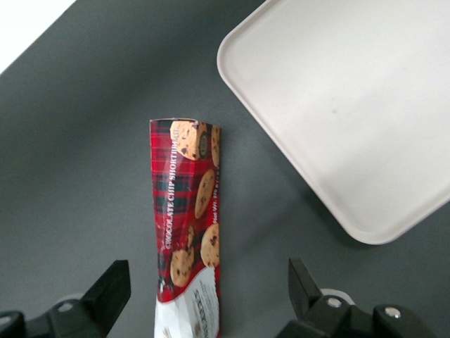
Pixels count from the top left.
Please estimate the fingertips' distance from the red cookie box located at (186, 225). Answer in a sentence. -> It measures 6.4 centimeters.
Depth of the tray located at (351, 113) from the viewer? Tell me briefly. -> About 27.6 centimeters from the camera.
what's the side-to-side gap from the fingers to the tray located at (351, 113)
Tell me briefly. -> Maybe 14.0 centimeters to the right.
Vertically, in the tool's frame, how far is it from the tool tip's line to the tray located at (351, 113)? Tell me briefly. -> Approximately 9.3 centimeters up.
